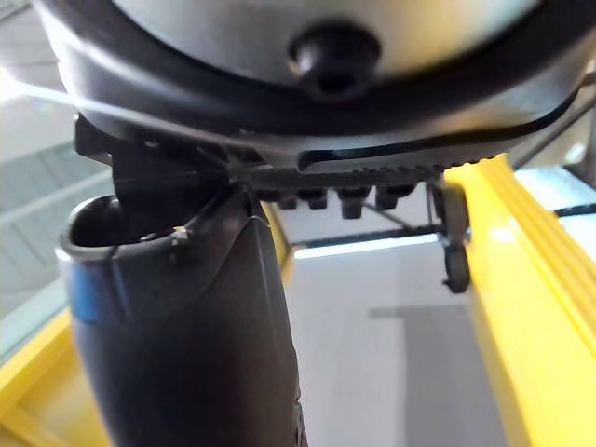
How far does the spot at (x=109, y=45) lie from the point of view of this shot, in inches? It's about 1.9 in away.
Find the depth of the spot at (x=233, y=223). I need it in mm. Looks like 68 mm.
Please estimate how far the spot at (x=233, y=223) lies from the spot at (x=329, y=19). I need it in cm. About 4.5 cm, straight-line.
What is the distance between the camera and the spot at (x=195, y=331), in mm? Looks like 61 mm.
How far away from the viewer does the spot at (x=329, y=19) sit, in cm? I'd say 4.3 cm.
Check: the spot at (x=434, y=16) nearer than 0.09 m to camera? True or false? True.
